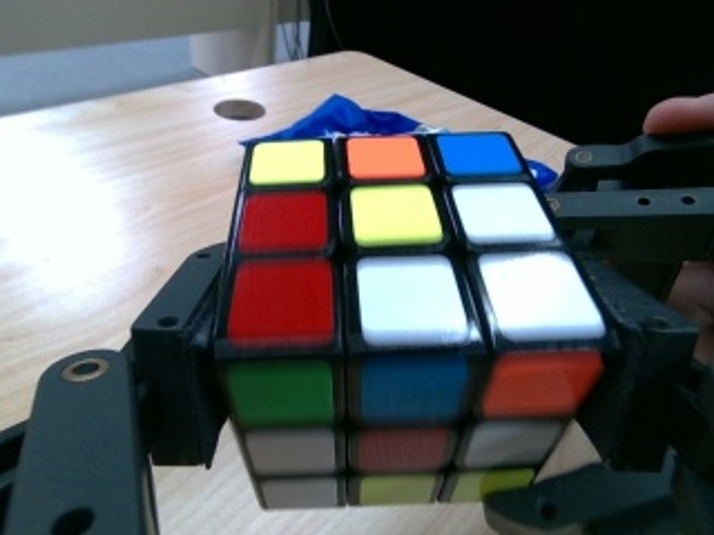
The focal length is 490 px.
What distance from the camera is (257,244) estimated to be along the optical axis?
0.076 meters

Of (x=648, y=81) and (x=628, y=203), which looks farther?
(x=648, y=81)

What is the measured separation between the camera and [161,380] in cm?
7.0

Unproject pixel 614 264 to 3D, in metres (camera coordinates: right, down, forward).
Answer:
(0.074, -0.001, 0.141)

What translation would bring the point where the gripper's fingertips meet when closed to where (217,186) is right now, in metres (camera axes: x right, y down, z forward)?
(-0.109, -0.063, 0.246)

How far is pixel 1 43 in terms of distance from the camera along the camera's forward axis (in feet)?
4.004

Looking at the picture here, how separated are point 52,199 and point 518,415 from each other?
0.340m

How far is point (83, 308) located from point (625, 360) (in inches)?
10.15

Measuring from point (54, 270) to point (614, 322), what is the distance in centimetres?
28.9

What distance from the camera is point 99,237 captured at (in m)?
0.294

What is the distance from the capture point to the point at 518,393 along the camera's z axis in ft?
0.230

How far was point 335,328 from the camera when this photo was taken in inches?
2.57

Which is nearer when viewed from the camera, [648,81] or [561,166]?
[561,166]

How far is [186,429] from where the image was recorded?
0.072 m

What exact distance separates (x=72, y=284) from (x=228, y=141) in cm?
19.6

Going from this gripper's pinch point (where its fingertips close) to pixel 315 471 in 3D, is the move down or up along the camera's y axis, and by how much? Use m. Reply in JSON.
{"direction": "down", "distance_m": 0.034}

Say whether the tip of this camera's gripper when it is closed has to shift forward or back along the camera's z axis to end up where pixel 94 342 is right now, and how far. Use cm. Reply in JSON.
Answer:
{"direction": "forward", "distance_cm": 12.3}

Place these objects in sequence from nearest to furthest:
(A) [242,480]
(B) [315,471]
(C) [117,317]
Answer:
(B) [315,471], (A) [242,480], (C) [117,317]

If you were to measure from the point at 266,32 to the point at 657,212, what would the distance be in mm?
1933

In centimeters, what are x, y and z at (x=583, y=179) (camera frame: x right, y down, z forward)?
(6.7, -2.6, 14.6)

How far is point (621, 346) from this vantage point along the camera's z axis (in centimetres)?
6.7

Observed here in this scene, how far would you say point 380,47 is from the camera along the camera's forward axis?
126.6 cm

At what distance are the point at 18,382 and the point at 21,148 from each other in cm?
22.8

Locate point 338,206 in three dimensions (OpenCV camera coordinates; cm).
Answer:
(-0.3, -1.0, 8.0)

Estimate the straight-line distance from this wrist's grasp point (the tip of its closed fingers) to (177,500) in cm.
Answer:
13.8

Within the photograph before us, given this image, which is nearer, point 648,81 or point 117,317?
point 117,317

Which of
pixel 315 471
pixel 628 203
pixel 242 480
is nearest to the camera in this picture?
pixel 315 471
